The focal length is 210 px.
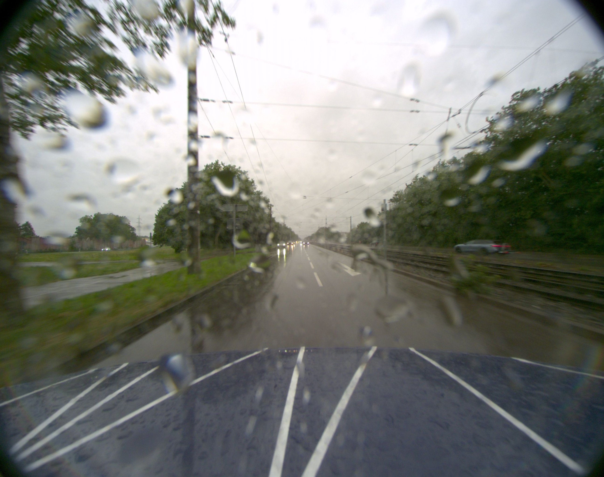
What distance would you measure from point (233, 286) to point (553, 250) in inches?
1241

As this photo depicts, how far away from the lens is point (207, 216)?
33912mm

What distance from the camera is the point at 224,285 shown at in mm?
7939

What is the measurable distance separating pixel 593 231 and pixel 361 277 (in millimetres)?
25153

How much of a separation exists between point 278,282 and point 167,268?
995cm

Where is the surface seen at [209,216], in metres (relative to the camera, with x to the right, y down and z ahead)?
(-15.72, -4.13, 35.63)

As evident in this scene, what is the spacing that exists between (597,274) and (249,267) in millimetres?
15373

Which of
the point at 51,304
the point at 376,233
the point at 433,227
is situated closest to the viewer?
the point at 51,304

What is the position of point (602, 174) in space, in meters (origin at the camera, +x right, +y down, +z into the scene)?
(27.80, -6.14, 19.72)

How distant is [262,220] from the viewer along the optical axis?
46.4m

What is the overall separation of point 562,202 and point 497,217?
7829mm

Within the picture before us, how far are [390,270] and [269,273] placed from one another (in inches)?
230

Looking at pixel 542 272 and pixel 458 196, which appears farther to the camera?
pixel 458 196

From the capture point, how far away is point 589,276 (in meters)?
8.44

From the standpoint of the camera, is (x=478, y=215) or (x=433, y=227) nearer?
(x=478, y=215)

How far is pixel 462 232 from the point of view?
33.1 meters

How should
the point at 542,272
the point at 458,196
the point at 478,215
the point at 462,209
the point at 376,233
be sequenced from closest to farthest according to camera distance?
the point at 542,272, the point at 478,215, the point at 458,196, the point at 462,209, the point at 376,233

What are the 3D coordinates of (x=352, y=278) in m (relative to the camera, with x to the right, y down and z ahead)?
(2.05, 1.57, 8.89)

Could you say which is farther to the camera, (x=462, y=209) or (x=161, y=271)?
(x=462, y=209)

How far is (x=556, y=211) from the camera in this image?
21.8 m

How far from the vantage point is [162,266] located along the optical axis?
49.8 feet

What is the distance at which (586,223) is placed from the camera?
62.8 feet

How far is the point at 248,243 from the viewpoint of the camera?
5408cm
